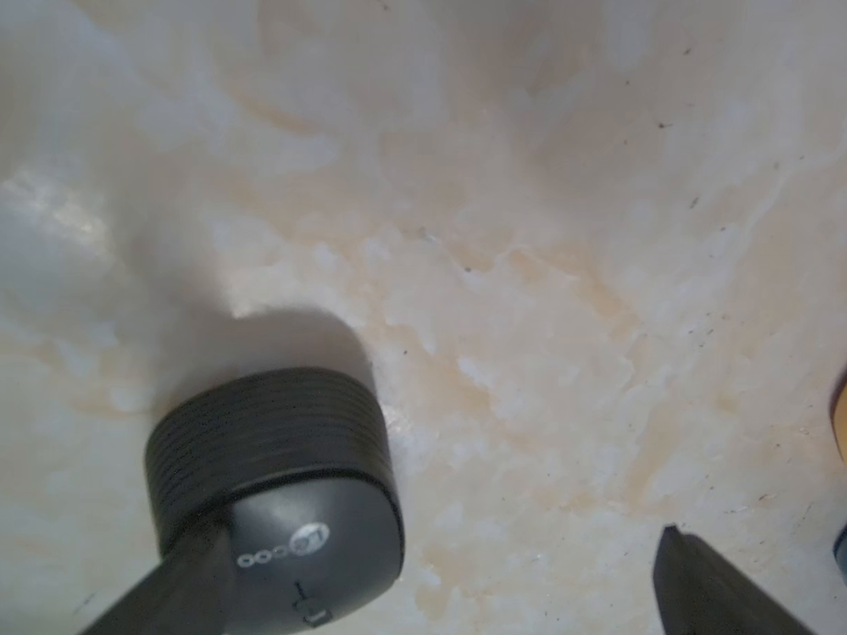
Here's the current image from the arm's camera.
In this image, the loose black mouse at [296, 493] sits on the gripper's left.
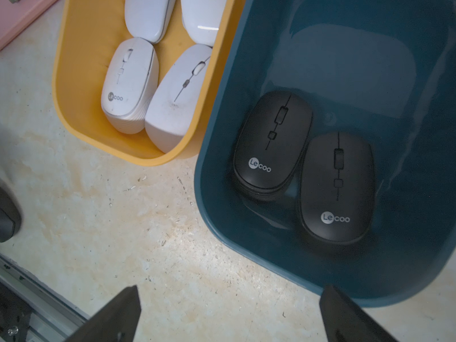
In this image, the blue storage box at [207, 189] sits on the gripper's left.
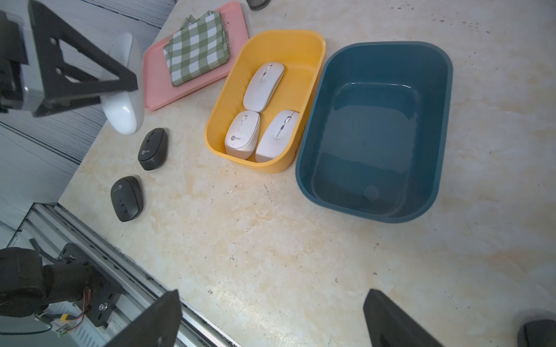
In this image, the white mouse at [125, 116] sits on the gripper's left.
